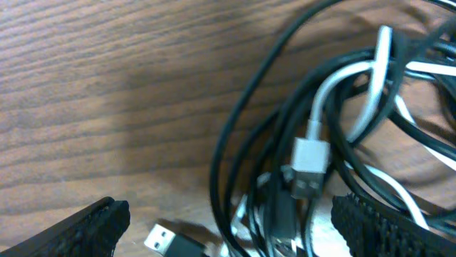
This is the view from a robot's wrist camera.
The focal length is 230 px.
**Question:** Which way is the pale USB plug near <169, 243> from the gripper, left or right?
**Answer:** Relative to my fingers, the pale USB plug near <169, 243> is on my left.

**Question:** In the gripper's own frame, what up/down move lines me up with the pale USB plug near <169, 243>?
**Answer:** For the arm to point straight at the pale USB plug near <169, 243>, its up/down shift in the gripper's frame is 0.036 m down.

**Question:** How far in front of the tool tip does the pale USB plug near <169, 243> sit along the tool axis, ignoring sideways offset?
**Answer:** To be level with the pale USB plug near <169, 243>, the gripper must still advance 0.012 m.

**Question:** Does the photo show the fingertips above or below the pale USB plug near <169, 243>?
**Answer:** In the photo, the fingertips are above the pale USB plug near <169, 243>.

